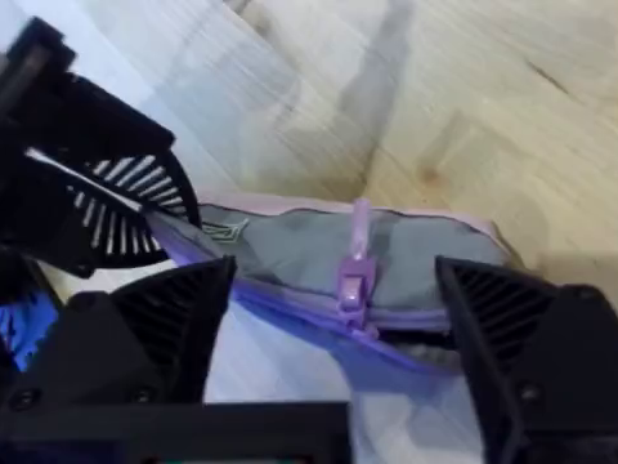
Of the spot at pixel (305, 192) and the spot at pixel (552, 187), the shallower in depth is the spot at pixel (552, 187).
The range from the camera to the spot at pixel (398, 432) is 28.6 cm.
As the crow flies, the spot at pixel (236, 219) to the spot at pixel (398, 432) is 16.3 cm.
The spot at pixel (56, 160) has a depth from the camera of 23.5 cm.
Between the spot at pixel (50, 40) and the spot at pixel (564, 81), the more distant from the lens is the spot at pixel (564, 81).
Straight-line distance, the spot at pixel (552, 187) to the spot at pixel (56, 160): 26.0 cm.
The distance from the camera to the spot at pixel (236, 219) is 28.7 cm.
